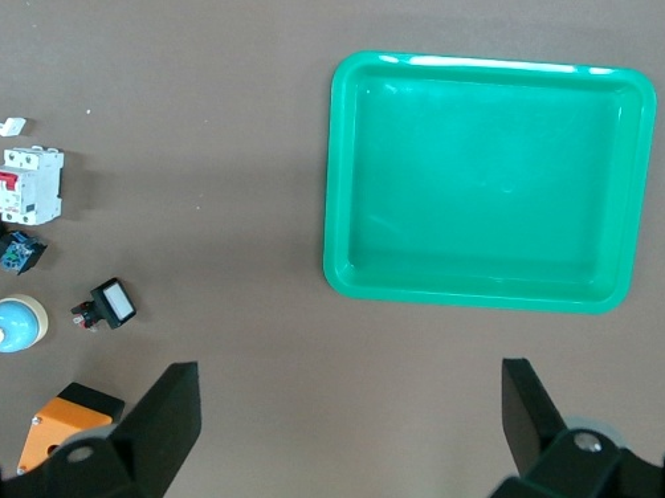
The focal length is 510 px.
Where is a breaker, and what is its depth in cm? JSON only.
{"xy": [20, 187], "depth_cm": 51.0}
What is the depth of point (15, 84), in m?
0.557
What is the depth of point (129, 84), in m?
0.554
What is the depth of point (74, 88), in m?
0.556
